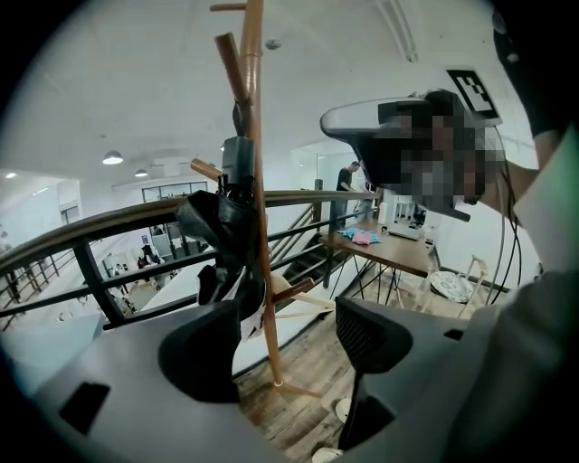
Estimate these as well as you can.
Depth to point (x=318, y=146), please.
roughly 3.21 m
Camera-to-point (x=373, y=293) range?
roughly 1.25 m
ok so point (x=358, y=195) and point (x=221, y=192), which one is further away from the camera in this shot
point (x=358, y=195)
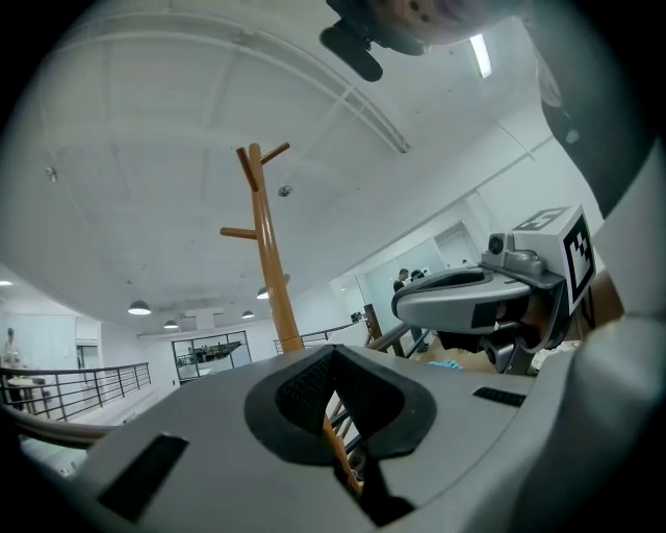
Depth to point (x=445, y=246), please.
roughly 3.62 m
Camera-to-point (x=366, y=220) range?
roughly 3.01 m
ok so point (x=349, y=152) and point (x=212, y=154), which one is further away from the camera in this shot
point (x=349, y=152)
